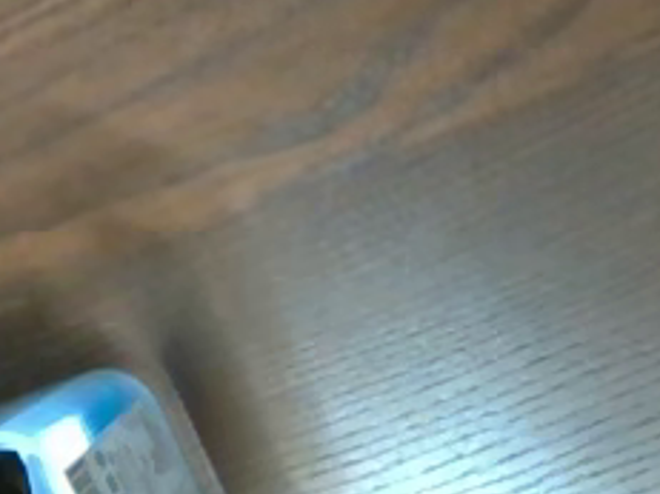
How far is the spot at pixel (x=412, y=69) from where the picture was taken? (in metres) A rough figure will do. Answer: 0.29 metres.
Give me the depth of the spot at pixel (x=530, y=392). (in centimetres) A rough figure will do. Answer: 30 centimetres.
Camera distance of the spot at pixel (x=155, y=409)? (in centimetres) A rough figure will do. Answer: 33 centimetres.
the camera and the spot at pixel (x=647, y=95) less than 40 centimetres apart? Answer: Yep.
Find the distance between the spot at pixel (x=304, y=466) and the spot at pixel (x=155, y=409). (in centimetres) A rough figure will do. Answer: 5 centimetres.
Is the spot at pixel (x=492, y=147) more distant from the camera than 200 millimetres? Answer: Yep.
